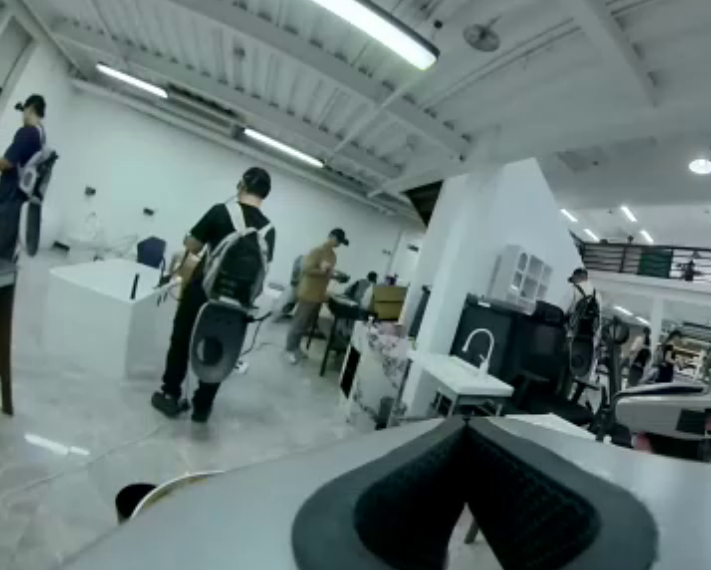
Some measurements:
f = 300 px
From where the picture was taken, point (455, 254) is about 2.52 m away.
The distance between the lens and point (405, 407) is 2.52 m.
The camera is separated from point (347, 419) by 2.58 m.
